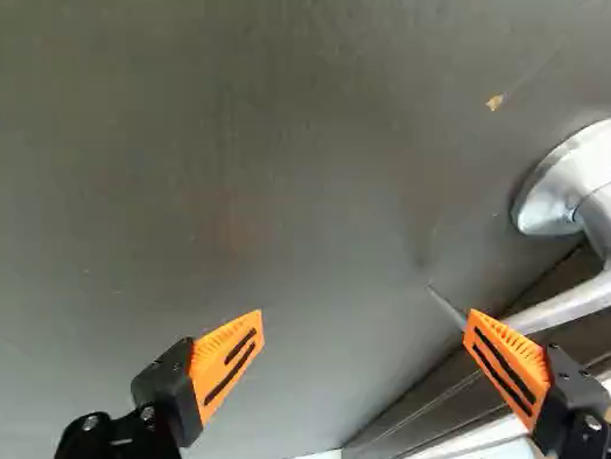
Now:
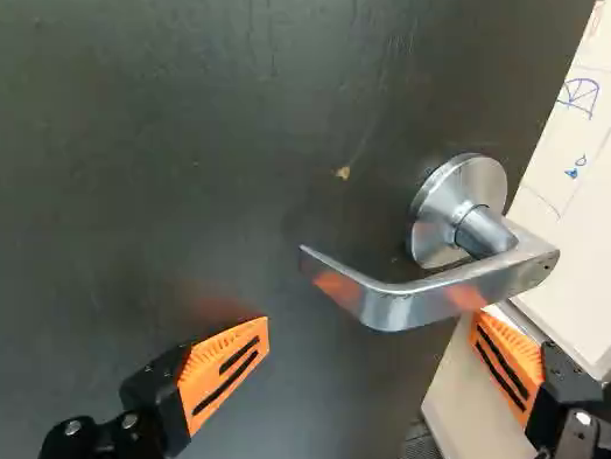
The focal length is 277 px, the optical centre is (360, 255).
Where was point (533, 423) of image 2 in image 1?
on the gripper
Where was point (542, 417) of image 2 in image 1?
on the gripper
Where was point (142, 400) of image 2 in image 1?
on the gripper
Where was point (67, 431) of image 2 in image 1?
on the gripper
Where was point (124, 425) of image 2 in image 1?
on the gripper
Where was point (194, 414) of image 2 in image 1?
on the gripper
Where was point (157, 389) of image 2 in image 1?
on the gripper
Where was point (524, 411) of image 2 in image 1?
on the gripper
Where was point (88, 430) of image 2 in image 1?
on the gripper
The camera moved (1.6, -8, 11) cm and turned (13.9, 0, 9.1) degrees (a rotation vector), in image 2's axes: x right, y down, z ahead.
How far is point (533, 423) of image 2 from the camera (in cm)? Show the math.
In image 1: it moves with the camera, so can't triangulate
Depth ~ 11.7 cm
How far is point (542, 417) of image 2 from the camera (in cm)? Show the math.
In image 1: it moves with the camera, so can't triangulate
Depth ~ 11.3 cm
